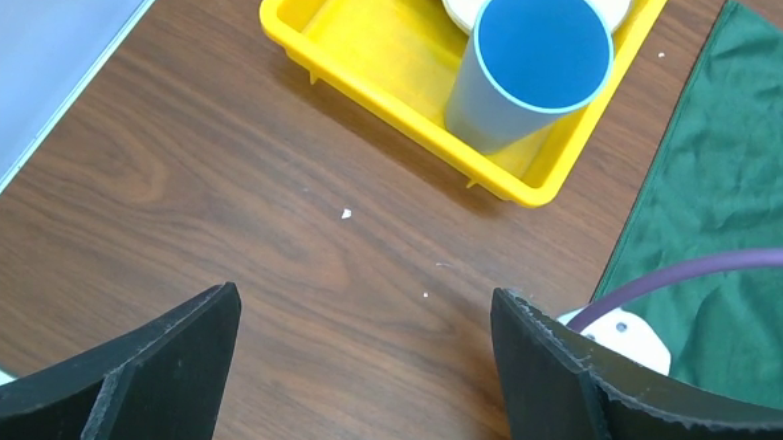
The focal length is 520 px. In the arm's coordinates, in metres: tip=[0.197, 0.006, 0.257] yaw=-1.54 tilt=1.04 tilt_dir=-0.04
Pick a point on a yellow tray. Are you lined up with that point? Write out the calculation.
Yellow tray: at (349, 13)
Where the gripper would land if it went straight down: (339, 313)
Error right in the picture ~ 0.004 m
Error up in the picture ~ 0.247 m
Picture right, in the arm's axes = (cos(yaw), sin(yaw)) = (cos(-1.54), sin(-1.54)) = (0.031, -1.000)
Picture up, in the arm's axes = (-sin(yaw), cos(yaw)) = (1.000, 0.031)
Move = error right * picture right + error up * picture up = 0.004 * (0.031, -1.000) + 0.247 * (1.000, 0.031) = (0.247, 0.004) m
New position = tip + move = (0.197, 0.006) + (0.247, 0.004) = (0.444, 0.010) m
Distance to move = sqrt(0.247**2 + 0.004**2) = 0.247 m
Lined up (within 0.02 m)? 0.247 >= 0.02, so no
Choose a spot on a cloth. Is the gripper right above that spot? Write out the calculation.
Cloth: at (725, 183)
Where the gripper would land if it went straight down: (339, 313)
Error right in the picture ~ 0.338 m
Error up in the picture ~ 0.112 m
Picture right, in the arm's axes = (cos(yaw), sin(yaw)) = (cos(-1.54), sin(-1.54)) = (0.031, -1.000)
Picture up, in the arm's axes = (-sin(yaw), cos(yaw)) = (1.000, 0.031)
Move = error right * picture right + error up * picture up = 0.338 * (0.031, -1.000) + 0.112 * (1.000, 0.031) = (0.122, -0.335) m
New position = tip + move = (0.197, 0.006) + (0.122, -0.335) = (0.319, -0.329) m
Distance to move = sqrt(0.122**2 + (-0.335)**2) = 0.357 m
Lined up (within 0.02 m)? 0.357 >= 0.02, so no
